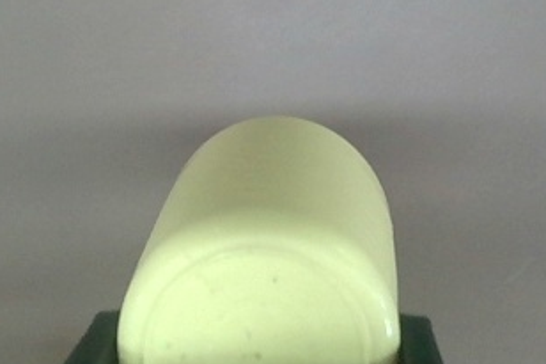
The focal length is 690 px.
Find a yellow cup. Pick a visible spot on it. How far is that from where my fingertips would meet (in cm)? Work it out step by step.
Where the fingertips would meet: at (267, 348), depth ~ 16.4 cm
Yellow cup: at (259, 318), depth ~ 13.1 cm
Forward = object depth - fingertip depth = 13.1 - 16.4 = -3.3 cm
Right of the fingertips ~ 0.1 cm
Down from the fingertips ~ -1.8 cm
Total distance = sqrt(forward**2 + right**2 + down**2) = sqrt((-3.3)**2 + 0.1**2 + (-1.8)**2) = 3.8 cm
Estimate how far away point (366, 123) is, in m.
0.341
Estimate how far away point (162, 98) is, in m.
0.342
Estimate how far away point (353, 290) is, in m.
0.130
